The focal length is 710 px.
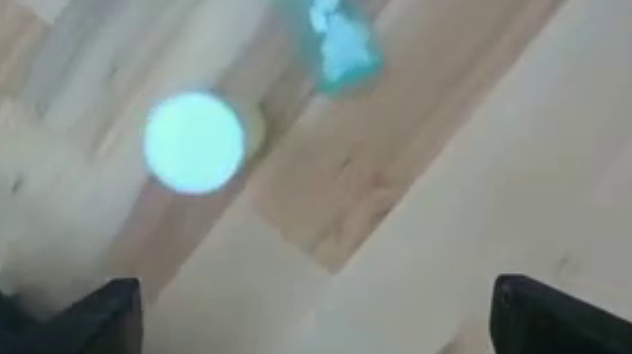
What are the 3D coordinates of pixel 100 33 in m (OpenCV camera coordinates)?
(-0.075, -0.050, 0.238)

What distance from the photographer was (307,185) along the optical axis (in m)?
0.24

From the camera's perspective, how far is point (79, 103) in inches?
9.51

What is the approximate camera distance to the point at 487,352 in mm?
244

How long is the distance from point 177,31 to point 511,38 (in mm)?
109

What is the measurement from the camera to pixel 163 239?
0.25 m

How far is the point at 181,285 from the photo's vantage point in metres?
0.25

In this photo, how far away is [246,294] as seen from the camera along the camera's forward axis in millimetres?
247

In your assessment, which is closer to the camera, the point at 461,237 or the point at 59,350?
the point at 59,350

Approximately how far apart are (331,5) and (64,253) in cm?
12.9

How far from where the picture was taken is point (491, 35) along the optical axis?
230mm

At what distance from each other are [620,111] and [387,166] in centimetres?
7.4

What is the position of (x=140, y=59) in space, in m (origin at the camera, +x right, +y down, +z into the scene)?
(-0.061, -0.040, 0.238)

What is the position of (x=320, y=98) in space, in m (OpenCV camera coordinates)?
(0.001, -0.026, 0.236)

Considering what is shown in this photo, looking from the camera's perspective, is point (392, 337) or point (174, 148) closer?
point (174, 148)

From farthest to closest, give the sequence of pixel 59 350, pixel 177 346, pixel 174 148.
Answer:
pixel 177 346 > pixel 174 148 > pixel 59 350

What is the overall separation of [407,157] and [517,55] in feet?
0.15

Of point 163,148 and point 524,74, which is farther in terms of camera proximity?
point 524,74

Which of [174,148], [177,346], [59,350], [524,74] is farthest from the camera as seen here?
[177,346]

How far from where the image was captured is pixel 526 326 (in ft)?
0.32

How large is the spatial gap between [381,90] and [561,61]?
57 millimetres

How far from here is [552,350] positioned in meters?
0.09

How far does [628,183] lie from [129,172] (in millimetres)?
166
